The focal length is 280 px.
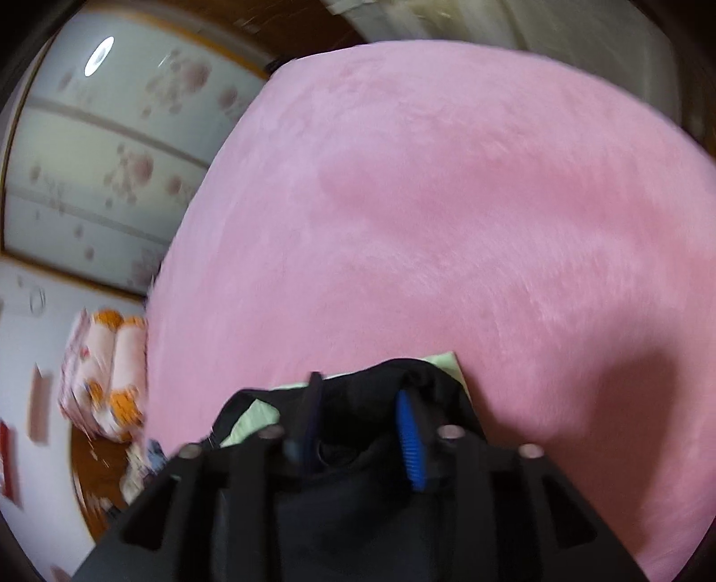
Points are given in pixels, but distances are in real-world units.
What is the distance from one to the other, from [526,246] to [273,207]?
0.36m

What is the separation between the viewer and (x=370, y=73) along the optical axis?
1.074ft

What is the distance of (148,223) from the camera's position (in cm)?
159.1

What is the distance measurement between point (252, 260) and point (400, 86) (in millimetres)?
327

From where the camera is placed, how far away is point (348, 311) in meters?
0.23

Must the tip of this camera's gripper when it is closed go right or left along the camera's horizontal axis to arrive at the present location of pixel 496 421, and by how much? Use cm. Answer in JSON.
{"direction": "right", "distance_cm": 7.7}

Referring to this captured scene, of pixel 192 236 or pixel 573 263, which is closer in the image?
pixel 573 263

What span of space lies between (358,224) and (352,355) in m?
0.12

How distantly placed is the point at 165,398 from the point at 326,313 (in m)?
0.77

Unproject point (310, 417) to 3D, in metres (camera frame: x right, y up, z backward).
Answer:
(-0.017, -0.038, -0.089)

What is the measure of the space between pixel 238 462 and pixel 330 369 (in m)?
0.17

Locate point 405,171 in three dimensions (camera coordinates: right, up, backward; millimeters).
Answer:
(42, 124, -227)

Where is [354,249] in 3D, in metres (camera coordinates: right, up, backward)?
(-0.004, 0.053, -0.247)

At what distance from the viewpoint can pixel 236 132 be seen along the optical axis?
35.89 inches

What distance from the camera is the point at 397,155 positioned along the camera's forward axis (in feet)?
0.78

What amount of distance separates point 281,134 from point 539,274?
565mm

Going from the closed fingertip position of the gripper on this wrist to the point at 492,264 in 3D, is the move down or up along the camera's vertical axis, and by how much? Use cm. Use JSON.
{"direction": "up", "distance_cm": 6.4}

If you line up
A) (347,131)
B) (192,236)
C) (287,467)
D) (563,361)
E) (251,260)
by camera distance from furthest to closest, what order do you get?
(192,236) → (251,260) → (347,131) → (563,361) → (287,467)

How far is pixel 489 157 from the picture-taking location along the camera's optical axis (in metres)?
0.17

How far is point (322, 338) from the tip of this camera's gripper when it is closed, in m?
0.12

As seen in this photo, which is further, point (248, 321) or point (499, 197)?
point (248, 321)

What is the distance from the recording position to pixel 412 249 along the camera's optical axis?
0.20 m

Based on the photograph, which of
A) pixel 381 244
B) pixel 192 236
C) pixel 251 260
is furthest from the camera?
pixel 192 236

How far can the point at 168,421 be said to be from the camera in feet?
2.04

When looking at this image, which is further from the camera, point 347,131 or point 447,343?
point 347,131

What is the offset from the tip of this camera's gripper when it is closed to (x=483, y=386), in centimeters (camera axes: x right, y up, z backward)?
(7.2, -1.0, -1.6)

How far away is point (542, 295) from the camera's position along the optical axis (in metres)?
0.13
